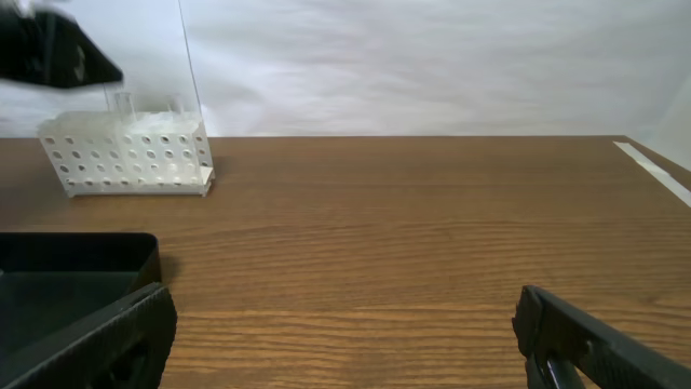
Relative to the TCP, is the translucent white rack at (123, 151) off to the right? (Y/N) N
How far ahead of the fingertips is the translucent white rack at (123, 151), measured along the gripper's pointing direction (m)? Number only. 0.297
